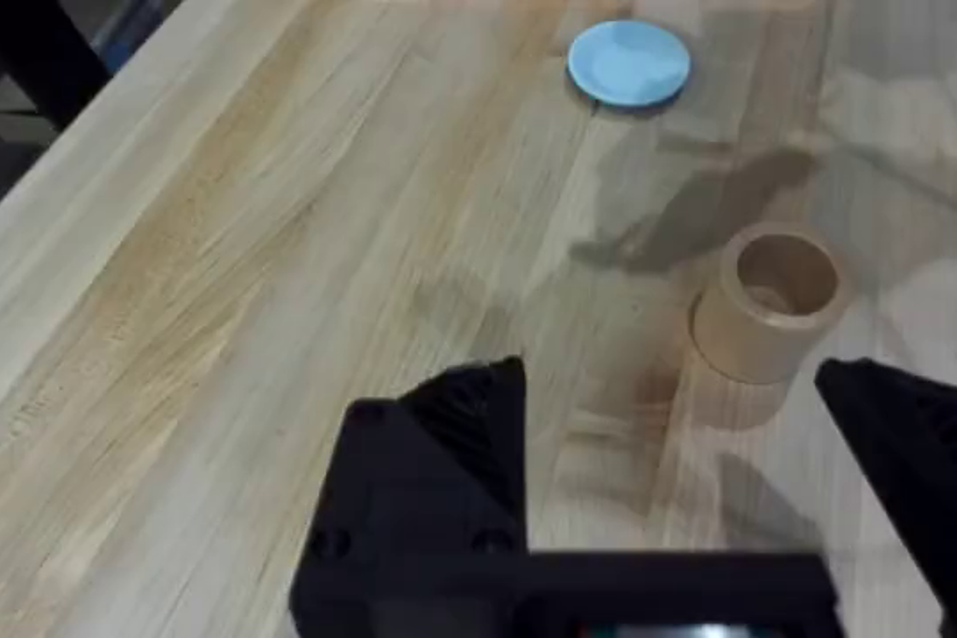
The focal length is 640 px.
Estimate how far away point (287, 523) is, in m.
0.294
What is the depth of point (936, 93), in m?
0.420
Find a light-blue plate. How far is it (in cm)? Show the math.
Location: (628, 59)
Edges: (567, 63), (690, 63)
Span in the image = 690 - 567 = 123 px
Real span ≈ 8.0 cm
Distance from the camera = focal length · real span / span in the image = 640 · 8.0 / 123 = 41.6 cm
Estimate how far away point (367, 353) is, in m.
0.335
